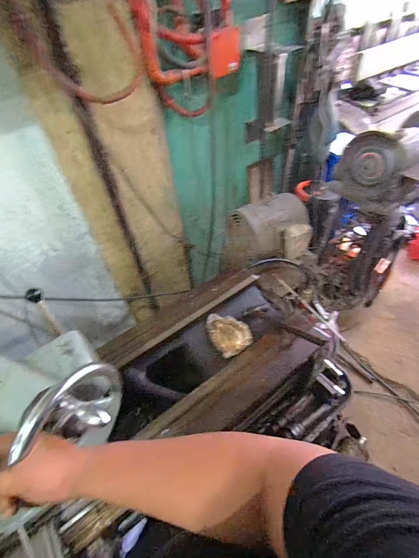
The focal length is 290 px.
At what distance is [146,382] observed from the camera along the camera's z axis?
0.85m

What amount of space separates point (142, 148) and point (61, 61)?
0.31 m

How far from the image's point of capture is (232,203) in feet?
4.85

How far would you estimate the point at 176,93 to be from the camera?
3.215ft

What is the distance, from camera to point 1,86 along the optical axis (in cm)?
73.9

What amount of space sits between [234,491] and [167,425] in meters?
0.40

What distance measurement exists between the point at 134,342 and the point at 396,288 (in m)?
1.51

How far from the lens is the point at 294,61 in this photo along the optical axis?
1.12m

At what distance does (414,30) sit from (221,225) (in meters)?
2.03

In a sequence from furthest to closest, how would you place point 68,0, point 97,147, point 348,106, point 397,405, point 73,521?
point 348,106
point 397,405
point 97,147
point 68,0
point 73,521

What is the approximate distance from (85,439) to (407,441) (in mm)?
1488

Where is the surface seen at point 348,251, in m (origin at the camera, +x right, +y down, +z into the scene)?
(0.698, -0.140, 1.467)

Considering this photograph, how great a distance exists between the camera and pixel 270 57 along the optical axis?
101.5 cm

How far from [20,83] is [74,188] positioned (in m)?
0.30

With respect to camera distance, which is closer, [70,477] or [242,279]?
[70,477]

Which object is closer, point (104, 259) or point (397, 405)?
point (104, 259)

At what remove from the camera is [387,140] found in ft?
3.07

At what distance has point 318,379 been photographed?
97.9cm

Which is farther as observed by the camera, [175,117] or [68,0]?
[175,117]

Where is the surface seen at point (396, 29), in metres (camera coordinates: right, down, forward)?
(1.203, -1.609, 1.872)

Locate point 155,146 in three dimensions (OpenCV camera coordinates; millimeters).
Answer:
(-188, -463, 1012)

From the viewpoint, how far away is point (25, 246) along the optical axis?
1.00 meters

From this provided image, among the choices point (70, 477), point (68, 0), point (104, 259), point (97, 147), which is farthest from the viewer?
point (104, 259)
